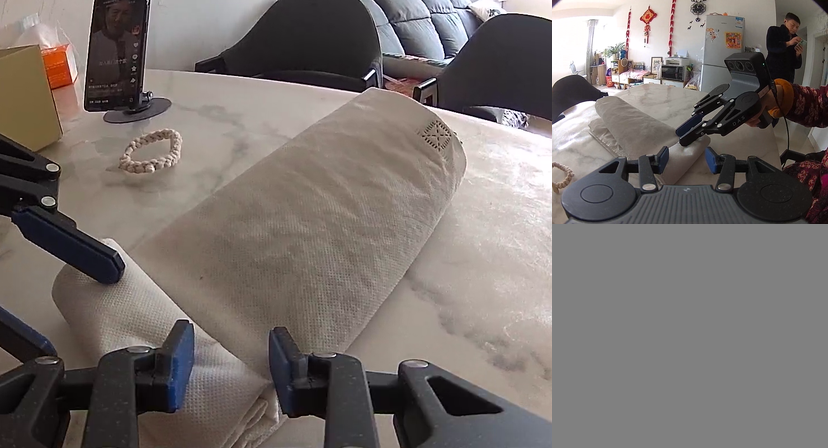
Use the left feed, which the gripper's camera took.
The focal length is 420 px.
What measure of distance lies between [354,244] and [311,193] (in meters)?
0.038

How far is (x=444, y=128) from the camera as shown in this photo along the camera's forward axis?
0.268 metres

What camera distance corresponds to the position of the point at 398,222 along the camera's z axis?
0.724ft

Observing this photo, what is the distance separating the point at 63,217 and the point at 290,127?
275 mm

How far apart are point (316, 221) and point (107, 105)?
0.338 metres

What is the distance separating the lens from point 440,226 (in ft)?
0.856

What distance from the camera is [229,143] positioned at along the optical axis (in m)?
0.387

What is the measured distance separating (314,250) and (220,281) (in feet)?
0.156

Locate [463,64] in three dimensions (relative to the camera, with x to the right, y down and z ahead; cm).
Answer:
(47.1, -39.0, 90.6)

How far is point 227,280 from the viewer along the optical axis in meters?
0.198

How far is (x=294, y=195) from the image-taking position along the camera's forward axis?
22.5 cm

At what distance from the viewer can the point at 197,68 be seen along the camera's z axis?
115.0cm

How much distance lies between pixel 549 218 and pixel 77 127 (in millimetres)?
507

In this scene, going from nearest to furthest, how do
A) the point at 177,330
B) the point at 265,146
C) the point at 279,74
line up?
1. the point at 177,330
2. the point at 265,146
3. the point at 279,74

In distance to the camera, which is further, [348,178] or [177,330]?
[348,178]

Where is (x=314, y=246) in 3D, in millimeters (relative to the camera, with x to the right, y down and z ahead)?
(19, 11, 204)

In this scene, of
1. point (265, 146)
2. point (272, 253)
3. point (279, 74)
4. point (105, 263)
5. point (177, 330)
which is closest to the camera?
point (177, 330)

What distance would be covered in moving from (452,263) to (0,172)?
25.8 cm

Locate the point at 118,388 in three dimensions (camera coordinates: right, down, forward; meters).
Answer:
(-0.032, 0.034, 0.078)

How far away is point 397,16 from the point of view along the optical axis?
179.2cm

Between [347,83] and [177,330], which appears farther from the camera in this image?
[347,83]

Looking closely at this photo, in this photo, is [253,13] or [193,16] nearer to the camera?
[193,16]

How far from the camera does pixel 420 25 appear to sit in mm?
1941
